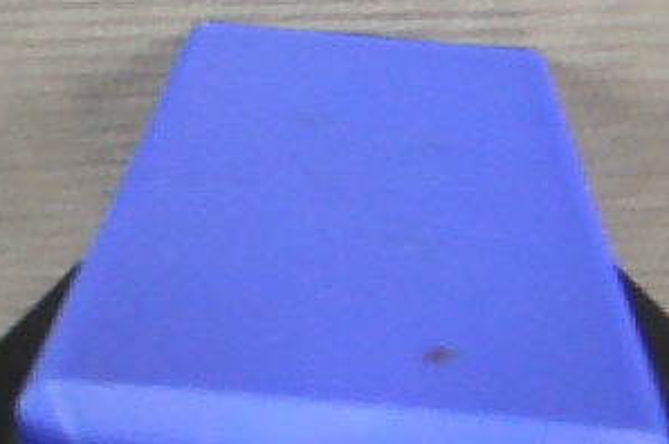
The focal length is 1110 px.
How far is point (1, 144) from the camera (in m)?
0.15
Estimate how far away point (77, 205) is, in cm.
15.4
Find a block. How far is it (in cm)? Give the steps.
Position in the image: (342, 395)
Endpoints: (52, 333), (636, 333)
Size in pixels = 636 - 52 = 584 px
Physical size: about 4.6 cm
Distance from the camera = focal length * physical size / size in pixels = 1110 * 4.6 / 584 = 8.7 cm
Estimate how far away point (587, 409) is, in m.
0.08
